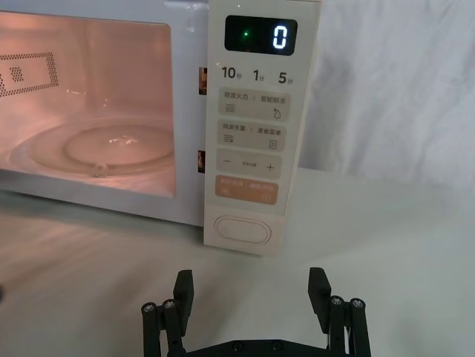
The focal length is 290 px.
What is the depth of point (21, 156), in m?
0.39
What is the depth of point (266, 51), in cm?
21.7
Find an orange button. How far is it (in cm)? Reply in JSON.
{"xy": [246, 190], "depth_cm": 27.3}
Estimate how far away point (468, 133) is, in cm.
53.9
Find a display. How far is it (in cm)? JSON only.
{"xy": [260, 35], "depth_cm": 21.3}
